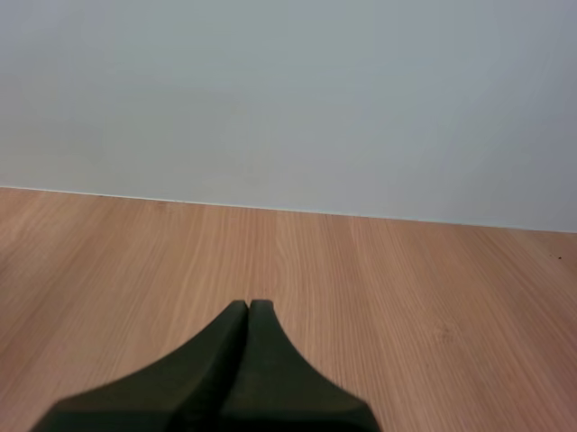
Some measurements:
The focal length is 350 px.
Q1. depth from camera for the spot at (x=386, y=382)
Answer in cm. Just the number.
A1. 24.6

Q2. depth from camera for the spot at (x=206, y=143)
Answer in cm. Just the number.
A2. 36.0

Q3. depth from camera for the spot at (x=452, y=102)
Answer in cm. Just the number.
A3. 33.8

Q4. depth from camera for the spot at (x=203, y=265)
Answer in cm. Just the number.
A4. 32.5

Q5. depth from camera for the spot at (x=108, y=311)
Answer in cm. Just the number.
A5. 27.0

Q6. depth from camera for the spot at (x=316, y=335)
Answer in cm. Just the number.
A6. 27.3

